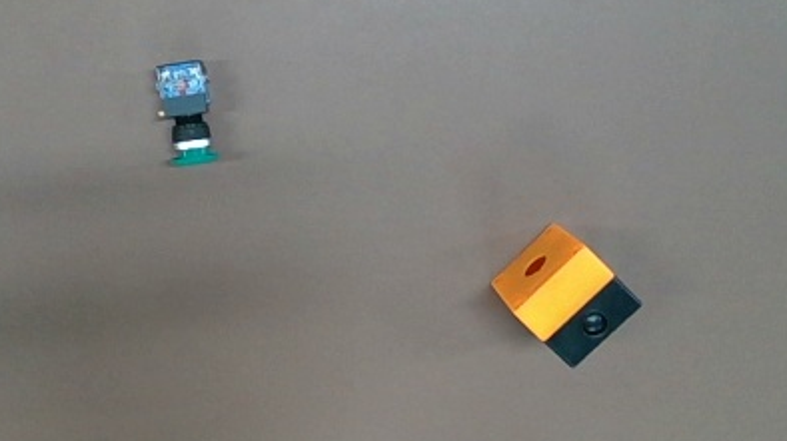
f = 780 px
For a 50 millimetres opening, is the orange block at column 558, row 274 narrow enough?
No
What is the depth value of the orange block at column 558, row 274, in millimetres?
560 millimetres
